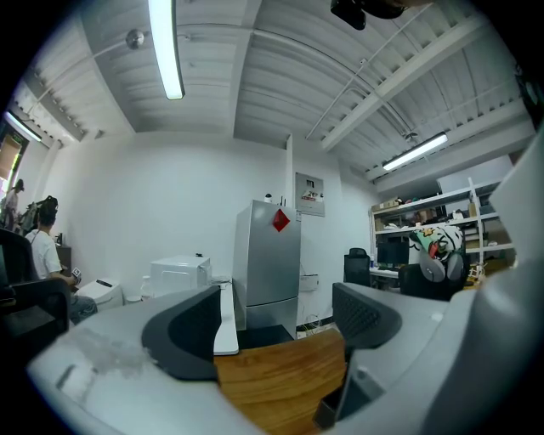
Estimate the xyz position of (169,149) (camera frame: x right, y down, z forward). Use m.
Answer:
(-1.475, -0.992, 1.355)

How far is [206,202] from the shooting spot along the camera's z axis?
1422 millimetres

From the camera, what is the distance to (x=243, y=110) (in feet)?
4.630

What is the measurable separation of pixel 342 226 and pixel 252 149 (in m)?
1.761

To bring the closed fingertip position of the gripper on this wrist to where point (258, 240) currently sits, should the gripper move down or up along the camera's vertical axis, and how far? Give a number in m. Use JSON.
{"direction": "down", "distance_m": 0.108}

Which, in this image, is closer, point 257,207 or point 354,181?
point 257,207

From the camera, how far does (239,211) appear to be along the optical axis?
5.026 ft

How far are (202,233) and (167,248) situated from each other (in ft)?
1.542

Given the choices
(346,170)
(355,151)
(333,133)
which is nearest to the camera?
(333,133)

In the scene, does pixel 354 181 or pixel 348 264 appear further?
pixel 354 181

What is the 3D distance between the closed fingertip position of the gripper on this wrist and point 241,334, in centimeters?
102.9

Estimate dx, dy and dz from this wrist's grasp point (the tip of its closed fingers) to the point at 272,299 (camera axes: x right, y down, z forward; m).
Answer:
(-0.030, 0.595, 0.833)

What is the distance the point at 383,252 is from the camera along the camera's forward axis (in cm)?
178.5

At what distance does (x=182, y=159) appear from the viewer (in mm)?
1398

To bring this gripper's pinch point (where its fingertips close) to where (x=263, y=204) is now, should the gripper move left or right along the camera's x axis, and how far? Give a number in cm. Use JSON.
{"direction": "left", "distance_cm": 10.6}

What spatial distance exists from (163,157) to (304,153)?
2020 millimetres

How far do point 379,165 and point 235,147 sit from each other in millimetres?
2900

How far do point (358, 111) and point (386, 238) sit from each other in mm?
2540

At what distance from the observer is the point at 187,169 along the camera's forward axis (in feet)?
4.606

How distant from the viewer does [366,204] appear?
2393 mm

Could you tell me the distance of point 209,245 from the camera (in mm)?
1358

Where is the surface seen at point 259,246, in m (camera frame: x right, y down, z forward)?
(-0.118, 0.207, 0.962)

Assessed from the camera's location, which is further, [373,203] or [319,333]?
[373,203]

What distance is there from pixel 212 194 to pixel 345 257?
2.029 metres

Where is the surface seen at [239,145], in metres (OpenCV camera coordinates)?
(-0.525, -1.088, 1.687)

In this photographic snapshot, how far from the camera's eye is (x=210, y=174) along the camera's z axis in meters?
1.490

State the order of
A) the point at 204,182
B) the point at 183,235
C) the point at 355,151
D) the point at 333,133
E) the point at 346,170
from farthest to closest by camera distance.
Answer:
1. the point at 346,170
2. the point at 355,151
3. the point at 333,133
4. the point at 204,182
5. the point at 183,235
